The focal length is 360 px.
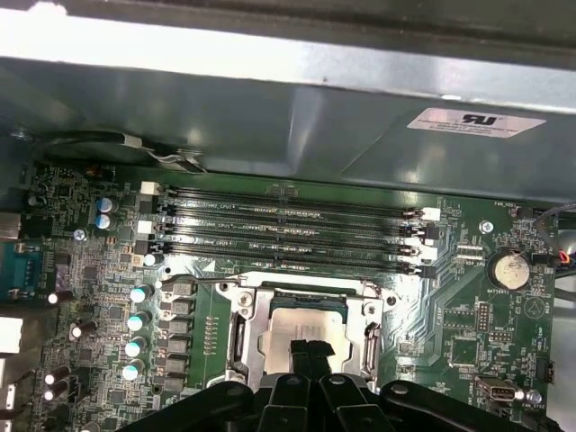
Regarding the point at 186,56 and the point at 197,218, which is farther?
the point at 197,218

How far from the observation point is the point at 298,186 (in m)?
0.201

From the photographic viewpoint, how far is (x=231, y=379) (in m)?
0.192

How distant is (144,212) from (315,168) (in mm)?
89

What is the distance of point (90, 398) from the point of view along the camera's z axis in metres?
0.194

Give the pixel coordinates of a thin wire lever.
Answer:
(202, 281)

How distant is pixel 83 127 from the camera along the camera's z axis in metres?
0.139

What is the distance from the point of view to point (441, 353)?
7.94 inches

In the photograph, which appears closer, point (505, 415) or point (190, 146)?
point (190, 146)

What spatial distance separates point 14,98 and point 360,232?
0.162 metres

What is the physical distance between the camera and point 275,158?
0.561 feet

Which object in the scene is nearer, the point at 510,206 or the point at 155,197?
the point at 155,197

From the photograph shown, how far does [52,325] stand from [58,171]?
0.278ft

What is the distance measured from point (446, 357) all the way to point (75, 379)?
203 mm

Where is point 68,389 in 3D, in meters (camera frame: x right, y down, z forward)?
(-0.113, 0.088, 0.184)

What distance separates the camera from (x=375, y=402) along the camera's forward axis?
0.107 m

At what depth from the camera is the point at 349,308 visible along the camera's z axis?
0.193 metres

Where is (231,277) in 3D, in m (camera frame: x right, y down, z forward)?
(-0.030, 0.032, 0.198)

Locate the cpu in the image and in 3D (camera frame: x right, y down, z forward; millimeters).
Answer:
(302, 325), at (9, 56, 191)

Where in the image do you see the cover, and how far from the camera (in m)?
(262, 316), 0.192 m
